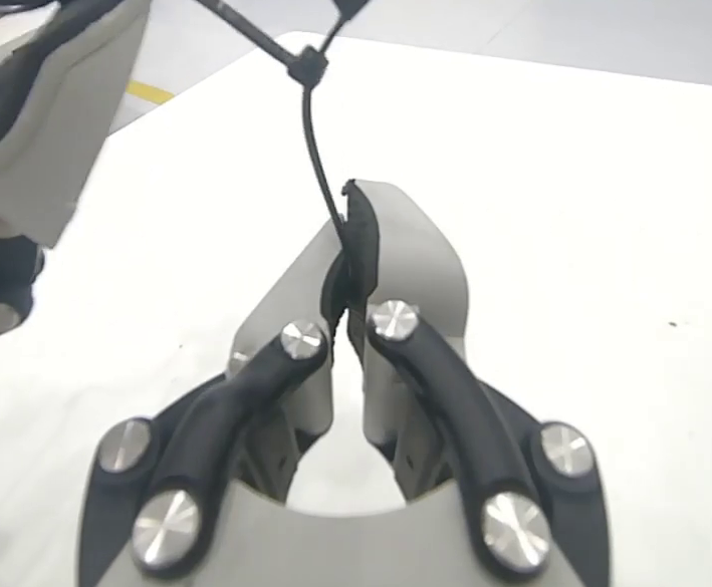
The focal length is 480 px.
A string stretched from pixel (222, 141) to the table @ (662, 196) would measure 38 centimeters.
A string stretched from pixel (111, 143) to pixel (54, 367) would measure 29 centimeters.
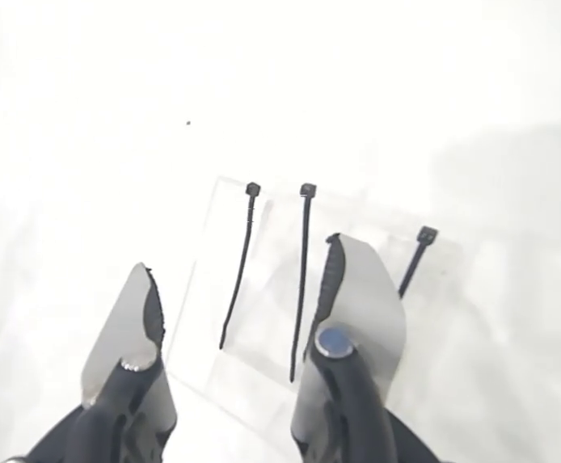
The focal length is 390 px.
A string stretched from pixel (6, 149) to pixel (125, 265) would measure 18 centimeters.
A string stretched from pixel (259, 312) to pixel (13, 1) would measure 33 centimeters.
